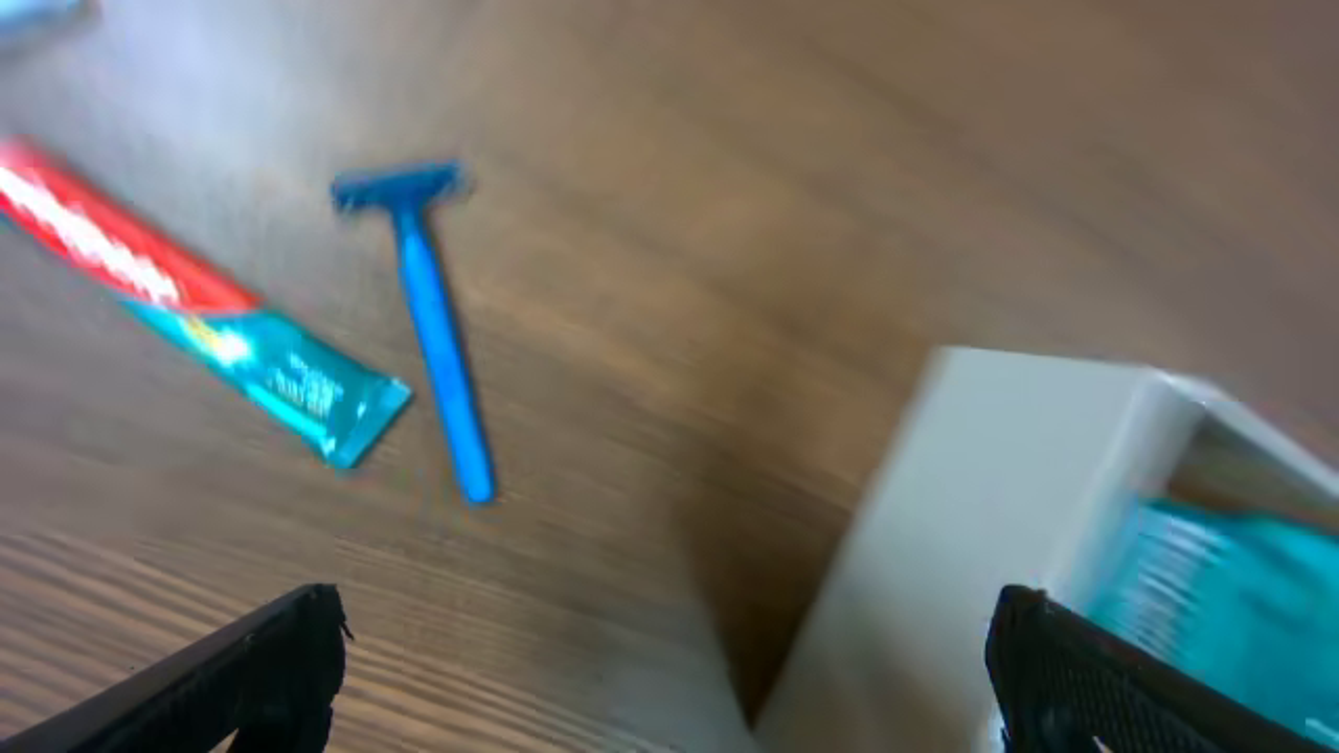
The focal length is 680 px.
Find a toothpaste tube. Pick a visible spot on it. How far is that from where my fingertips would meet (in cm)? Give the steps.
Where the fingertips would meet: at (664, 618), depth ≈ 9.5 cm
Toothpaste tube: at (319, 390), depth ≈ 21.4 cm
Ahead = object depth − fingertip depth = 21.4 − 9.5 = 11.9 cm
Right of the fingertips ≈ -11.0 cm
Down from the fingertips ≈ -3.0 cm
Straight-line distance = √(ahead² + right² + down²) = √(11.9² + (-11.0)² + (-3.0)²) = 16.5 cm
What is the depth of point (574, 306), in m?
0.244
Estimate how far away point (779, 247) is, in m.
0.263
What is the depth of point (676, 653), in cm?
27.0
